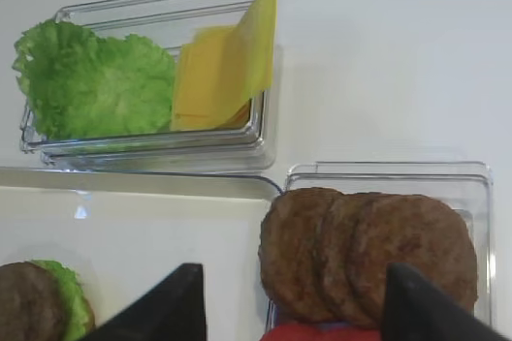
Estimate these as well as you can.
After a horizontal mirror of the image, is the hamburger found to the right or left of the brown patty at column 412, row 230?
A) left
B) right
B
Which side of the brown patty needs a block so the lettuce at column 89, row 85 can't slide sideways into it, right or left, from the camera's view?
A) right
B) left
B
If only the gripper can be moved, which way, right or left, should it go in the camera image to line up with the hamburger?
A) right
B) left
B
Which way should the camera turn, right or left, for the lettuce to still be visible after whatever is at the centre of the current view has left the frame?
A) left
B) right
A
